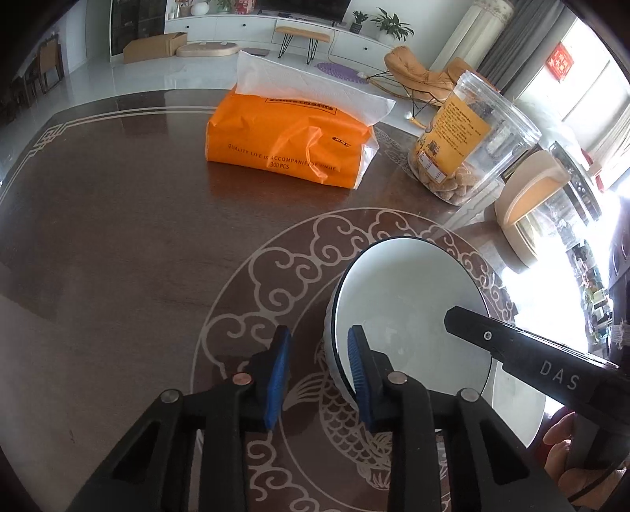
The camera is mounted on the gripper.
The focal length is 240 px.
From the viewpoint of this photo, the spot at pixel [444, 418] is 0.063 meters away.
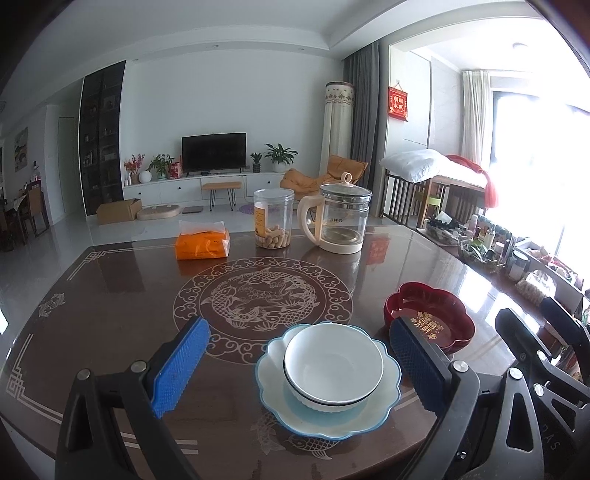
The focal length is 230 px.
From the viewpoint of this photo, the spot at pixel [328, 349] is 0.266 meters away.
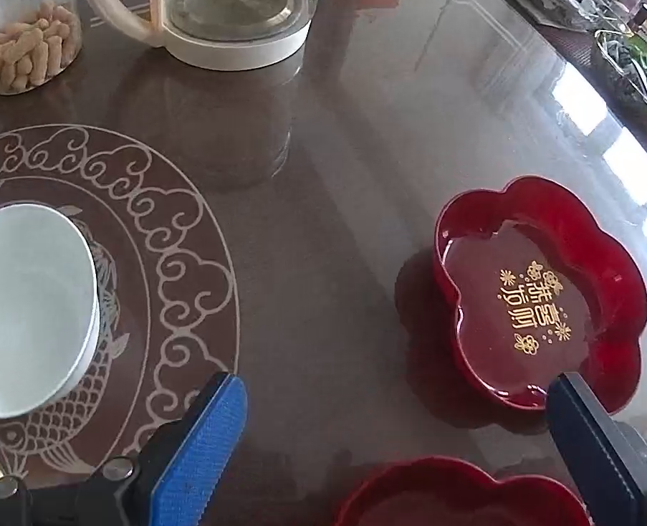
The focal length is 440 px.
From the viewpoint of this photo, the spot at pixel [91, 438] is 0.205 meters away.
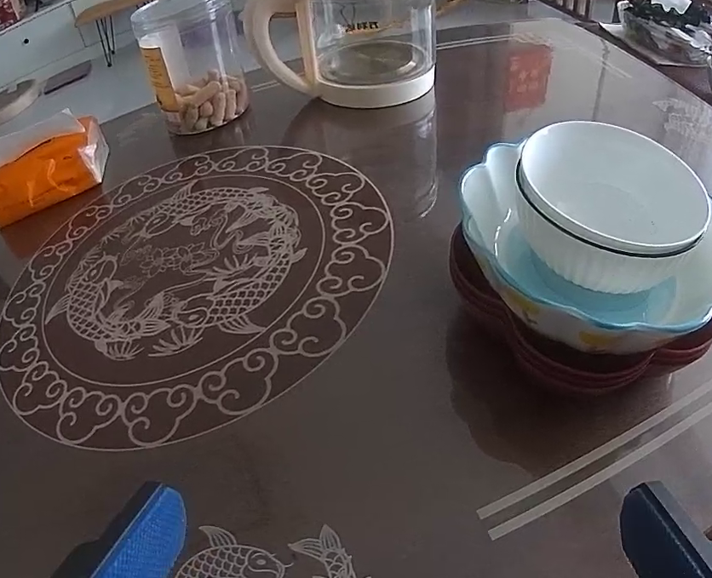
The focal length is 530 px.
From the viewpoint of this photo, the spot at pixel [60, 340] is 0.368 meters away.
